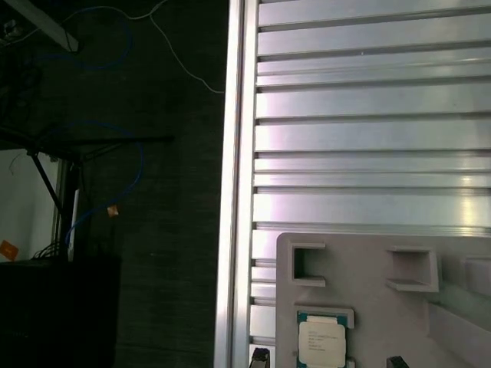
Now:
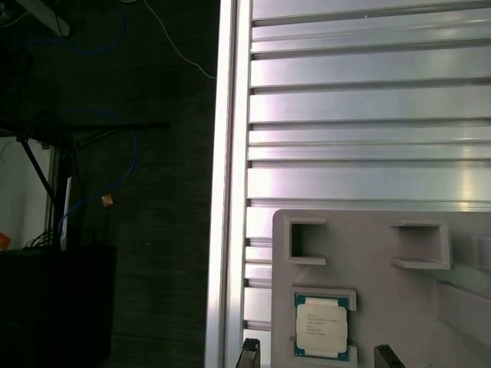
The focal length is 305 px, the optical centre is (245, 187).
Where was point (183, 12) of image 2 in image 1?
[188, 28]
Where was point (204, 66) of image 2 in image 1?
[208, 81]
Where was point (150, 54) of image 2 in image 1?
[156, 68]
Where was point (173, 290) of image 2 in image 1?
[177, 300]
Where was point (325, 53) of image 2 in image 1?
[326, 87]
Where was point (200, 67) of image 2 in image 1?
[205, 82]
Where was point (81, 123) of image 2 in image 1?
[88, 135]
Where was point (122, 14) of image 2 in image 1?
[129, 30]
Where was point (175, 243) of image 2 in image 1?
[179, 254]
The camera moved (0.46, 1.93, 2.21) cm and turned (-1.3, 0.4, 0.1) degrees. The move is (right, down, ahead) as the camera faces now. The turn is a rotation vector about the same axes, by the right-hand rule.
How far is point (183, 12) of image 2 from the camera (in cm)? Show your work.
Match in image 1: (188, 28)
Lens distortion: small
Without the rotation = (188, 28) rotated by (1.3, -0.4, -0.1) degrees = (185, 19)
Disparity in y = 19 - 12 = 7 px, too small to triangulate
Estimated depth ~ 122.1 cm
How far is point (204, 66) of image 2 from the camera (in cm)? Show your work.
Match in image 1: (208, 81)
Lens distortion: small
Without the rotation = (208, 81) rotated by (1.3, -0.4, -0.1) degrees = (205, 73)
Disparity in y = 73 - 66 = 7 px, too small to triangulate
Estimated depth ~ 118.8 cm
